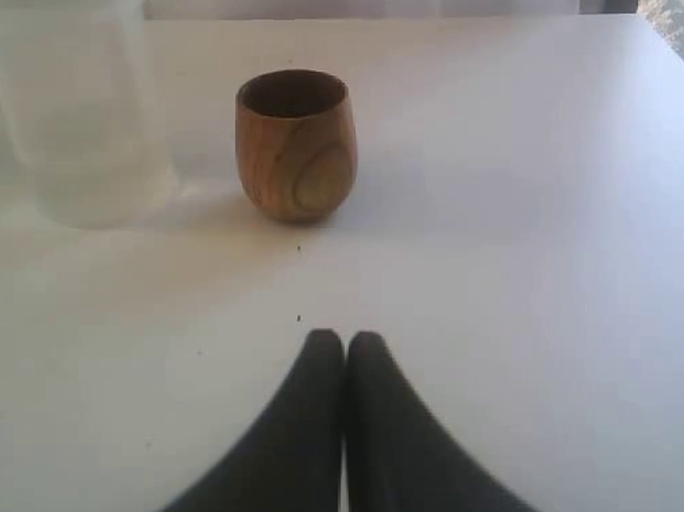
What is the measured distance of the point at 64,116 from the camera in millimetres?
401

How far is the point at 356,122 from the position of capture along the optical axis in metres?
0.573

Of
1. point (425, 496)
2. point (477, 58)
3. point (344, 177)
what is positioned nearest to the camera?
point (425, 496)

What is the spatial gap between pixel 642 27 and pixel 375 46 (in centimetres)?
29.8

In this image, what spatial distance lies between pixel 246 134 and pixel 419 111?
0.728 ft

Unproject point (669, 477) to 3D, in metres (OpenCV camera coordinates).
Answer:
(0.147, 0.099, 0.308)

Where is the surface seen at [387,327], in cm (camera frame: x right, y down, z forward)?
(2.6, 4.1, 38.3)

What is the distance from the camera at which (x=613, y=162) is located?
1.693 feet

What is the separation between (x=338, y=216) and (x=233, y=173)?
0.330 ft

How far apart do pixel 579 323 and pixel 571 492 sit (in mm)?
109

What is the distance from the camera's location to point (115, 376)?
0.358m

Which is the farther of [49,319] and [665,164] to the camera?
[665,164]

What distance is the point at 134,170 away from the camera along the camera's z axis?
1.469 ft

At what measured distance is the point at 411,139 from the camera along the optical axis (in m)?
0.549

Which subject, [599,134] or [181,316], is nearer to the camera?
[181,316]

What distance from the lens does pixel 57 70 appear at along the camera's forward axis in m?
0.380

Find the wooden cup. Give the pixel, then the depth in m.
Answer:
(295, 145), 0.409 m

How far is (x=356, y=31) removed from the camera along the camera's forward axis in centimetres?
74.3
